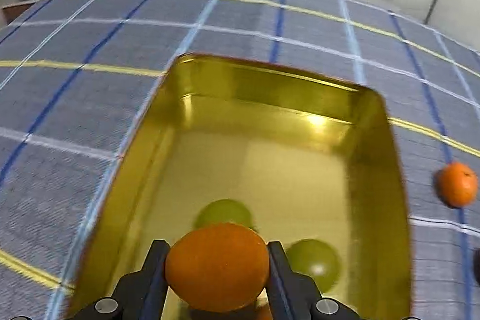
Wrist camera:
the orange oval fruit at 218,266 physical width - 1.4 inches
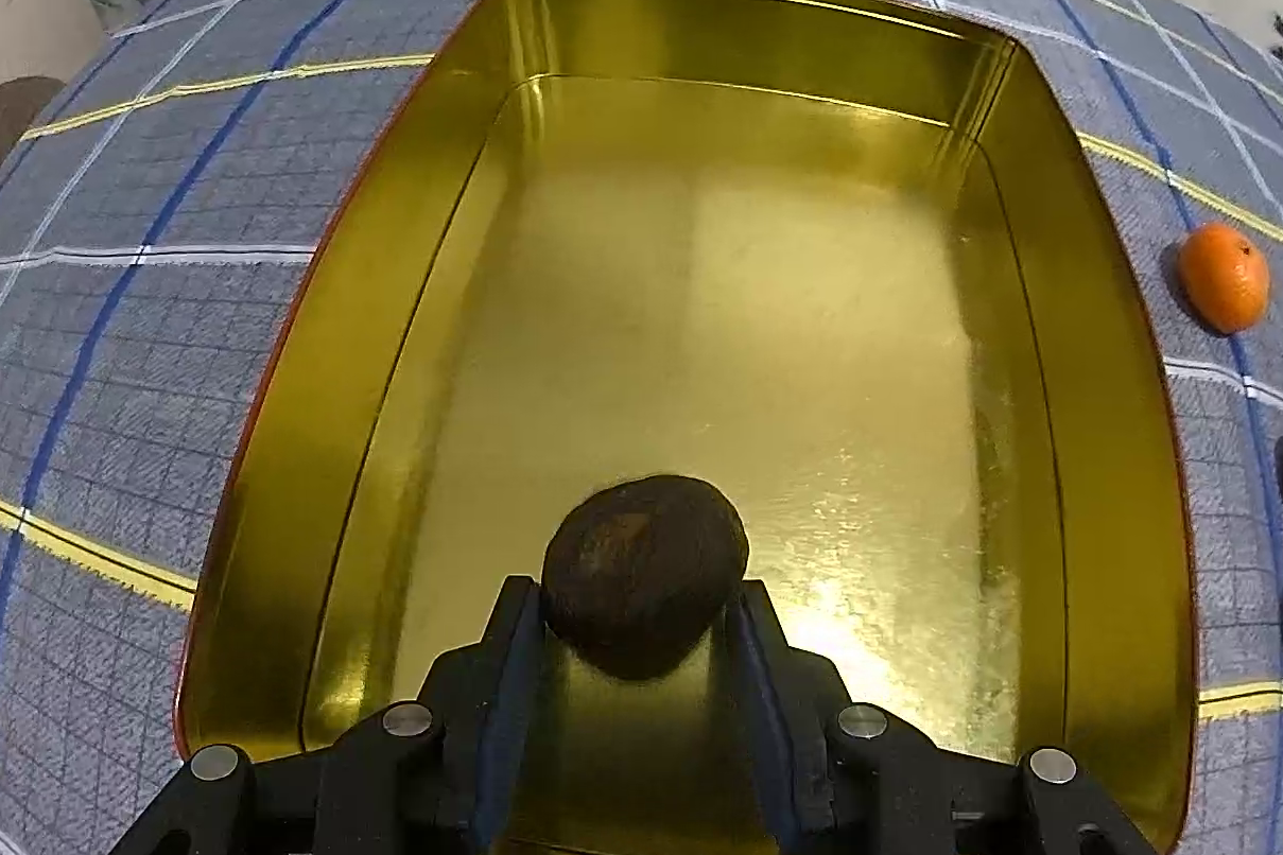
the dark wrinkled round fruit at 642,568 physical width - 1.3 inches
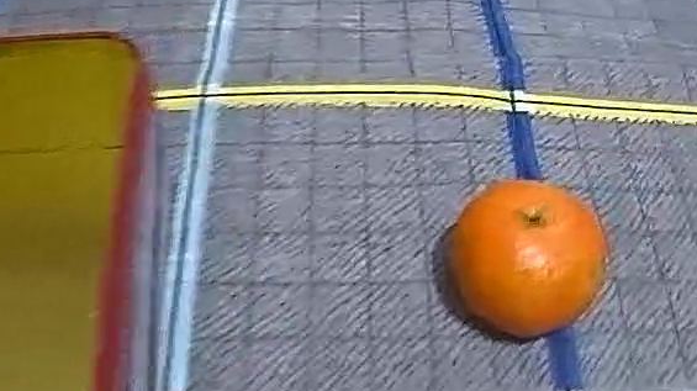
the large orange at 527,244 physical width - 1.6 inches
